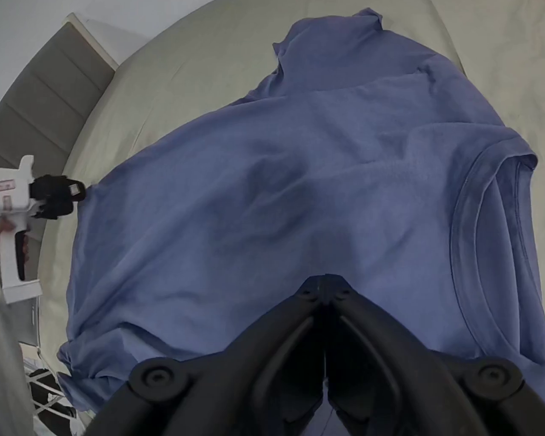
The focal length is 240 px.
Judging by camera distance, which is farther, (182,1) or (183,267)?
(182,1)

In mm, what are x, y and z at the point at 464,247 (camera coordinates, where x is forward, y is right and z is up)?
(126, 125, -25)

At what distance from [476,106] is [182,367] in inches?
9.91

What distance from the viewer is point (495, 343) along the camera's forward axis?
0.099 m

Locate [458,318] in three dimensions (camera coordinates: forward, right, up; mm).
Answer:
(120, 116, -73)

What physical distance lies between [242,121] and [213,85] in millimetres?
149

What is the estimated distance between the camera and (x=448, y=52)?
0.176 m

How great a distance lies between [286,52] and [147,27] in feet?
2.998

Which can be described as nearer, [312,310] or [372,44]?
[312,310]

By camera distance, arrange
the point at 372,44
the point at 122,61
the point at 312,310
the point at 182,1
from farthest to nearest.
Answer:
the point at 122,61 → the point at 182,1 → the point at 372,44 → the point at 312,310

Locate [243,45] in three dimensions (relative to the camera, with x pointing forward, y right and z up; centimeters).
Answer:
(34.7, -6.5, 29.1)

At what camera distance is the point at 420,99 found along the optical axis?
16.8cm

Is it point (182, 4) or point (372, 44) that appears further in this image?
point (182, 4)

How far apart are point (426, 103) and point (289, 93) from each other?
0.140m

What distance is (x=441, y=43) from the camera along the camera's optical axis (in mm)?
183

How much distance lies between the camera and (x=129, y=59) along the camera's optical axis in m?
0.767

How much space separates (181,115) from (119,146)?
0.595ft

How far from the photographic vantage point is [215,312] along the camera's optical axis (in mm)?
198

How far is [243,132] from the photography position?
0.762 ft

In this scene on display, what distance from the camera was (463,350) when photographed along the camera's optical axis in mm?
112

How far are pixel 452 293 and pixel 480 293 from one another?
0.020m

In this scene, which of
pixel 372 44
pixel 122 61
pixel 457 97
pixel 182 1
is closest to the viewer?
pixel 457 97

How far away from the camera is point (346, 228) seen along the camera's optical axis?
168 millimetres
